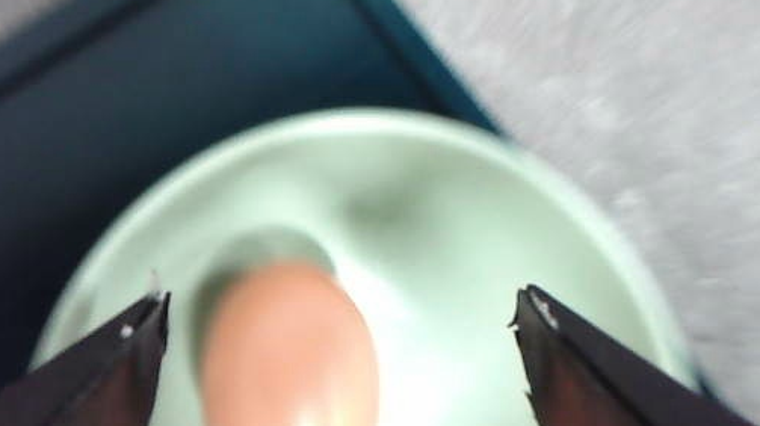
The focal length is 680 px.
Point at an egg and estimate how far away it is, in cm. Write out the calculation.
Pixel: (289, 367)
Edges: (201, 384), (376, 384)
Apparent size = 376 - 201 = 175 px
True size: about 4.4 cm
Depth = focal length * true size / apparent size = 680 * 4.4 / 175 = 17.1 cm
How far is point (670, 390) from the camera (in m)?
0.090
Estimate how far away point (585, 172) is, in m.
0.224
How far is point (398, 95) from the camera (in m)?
0.219
